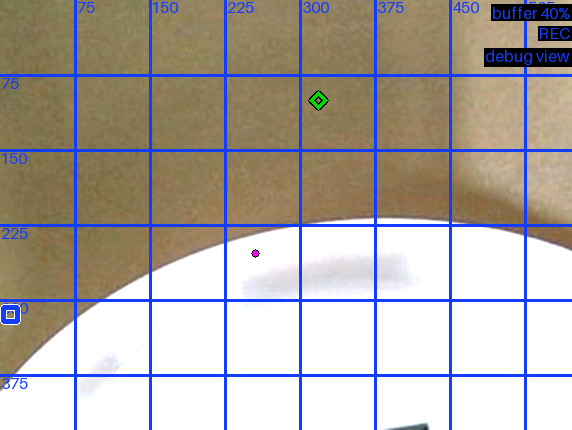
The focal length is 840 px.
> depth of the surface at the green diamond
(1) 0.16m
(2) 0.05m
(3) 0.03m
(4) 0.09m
1
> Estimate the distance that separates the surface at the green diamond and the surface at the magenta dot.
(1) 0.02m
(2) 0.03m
2
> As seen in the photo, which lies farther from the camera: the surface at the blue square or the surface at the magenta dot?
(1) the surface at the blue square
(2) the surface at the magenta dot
1
